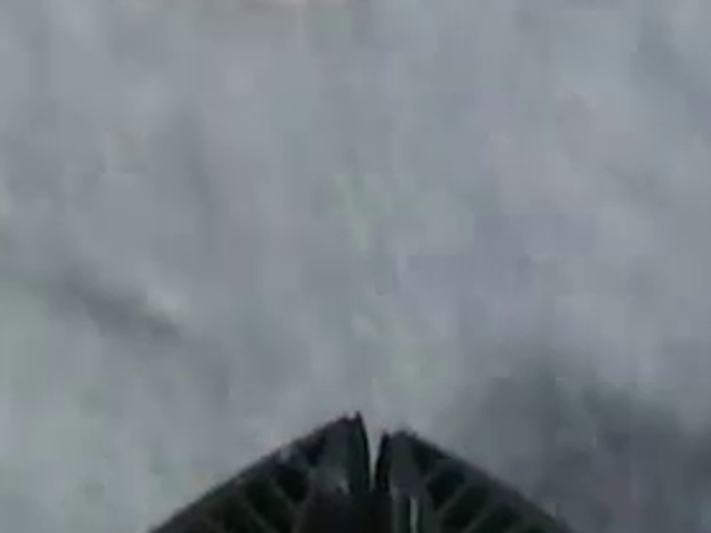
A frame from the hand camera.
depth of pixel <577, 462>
161 millimetres.

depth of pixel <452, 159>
178 millimetres.

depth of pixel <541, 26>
185 millimetres.

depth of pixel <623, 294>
169 millimetres.

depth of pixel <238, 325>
171 millimetres.

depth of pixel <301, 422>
166 millimetres.

